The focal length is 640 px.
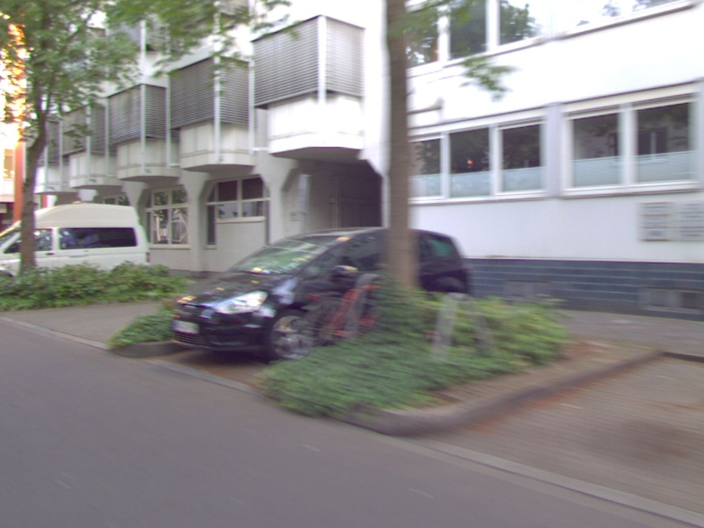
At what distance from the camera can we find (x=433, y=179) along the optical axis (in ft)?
45.2

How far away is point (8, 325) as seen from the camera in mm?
12704

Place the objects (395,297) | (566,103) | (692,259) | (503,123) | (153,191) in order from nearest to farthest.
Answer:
(395,297), (692,259), (566,103), (503,123), (153,191)

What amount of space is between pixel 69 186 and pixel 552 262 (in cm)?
2197

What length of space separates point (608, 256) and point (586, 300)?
0.89m

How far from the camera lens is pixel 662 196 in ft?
32.0

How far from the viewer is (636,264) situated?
33.4 ft

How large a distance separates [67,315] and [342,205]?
7.63 m

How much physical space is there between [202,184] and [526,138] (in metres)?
10.7

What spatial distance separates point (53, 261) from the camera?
18176 millimetres

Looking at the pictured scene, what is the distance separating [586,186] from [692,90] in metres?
2.38

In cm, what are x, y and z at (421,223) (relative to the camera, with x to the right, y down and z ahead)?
(154, -86, 1388)

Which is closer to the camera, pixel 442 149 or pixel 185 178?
pixel 442 149

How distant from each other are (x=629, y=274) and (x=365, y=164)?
9.54 meters

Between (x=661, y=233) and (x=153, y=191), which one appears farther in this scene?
(x=153, y=191)

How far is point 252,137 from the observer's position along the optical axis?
18.9m

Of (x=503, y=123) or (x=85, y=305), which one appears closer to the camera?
(x=503, y=123)

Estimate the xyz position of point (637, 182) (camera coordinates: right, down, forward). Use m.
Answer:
(4.81, -1.32, 10.23)

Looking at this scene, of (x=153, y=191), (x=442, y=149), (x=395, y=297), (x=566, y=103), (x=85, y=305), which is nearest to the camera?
(x=395, y=297)

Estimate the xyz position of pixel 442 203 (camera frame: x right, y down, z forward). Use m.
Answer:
(1.95, -1.25, 13.51)

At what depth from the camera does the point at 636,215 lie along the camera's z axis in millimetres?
10134

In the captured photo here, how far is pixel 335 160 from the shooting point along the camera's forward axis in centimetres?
1743

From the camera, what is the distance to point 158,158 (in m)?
22.2
